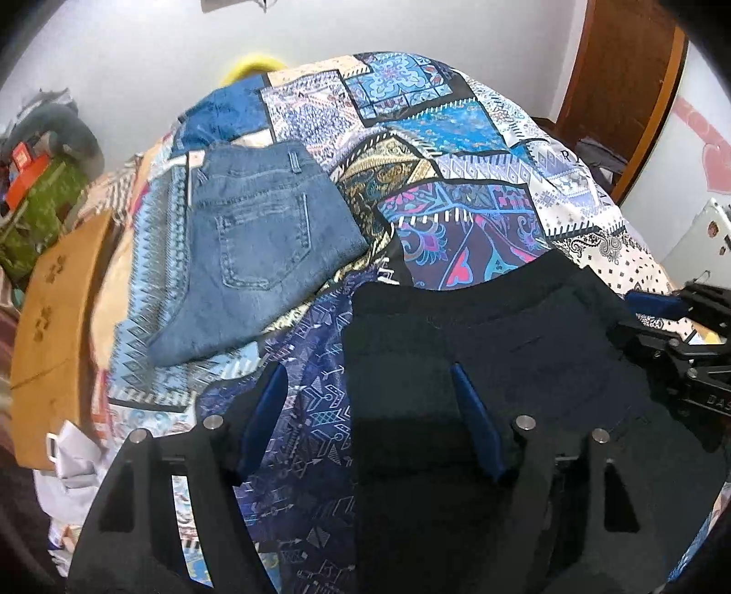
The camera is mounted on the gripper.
How far apart are the point at (397, 207) and the patterned bedspread at (434, 137) in real space, point to point, in centimetres? No need to be exact. Answer: about 14 cm
How far does the point at (478, 118) lie from the point of view of this shot, in centimetres? No need to be exact. Answer: about 41 cm
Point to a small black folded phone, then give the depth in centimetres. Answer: This image doesn't seem to have a small black folded phone in it.
camera to the point at (369, 408) distance pls
(Unit: centimetres) No need to be exact. Answer: about 10 cm
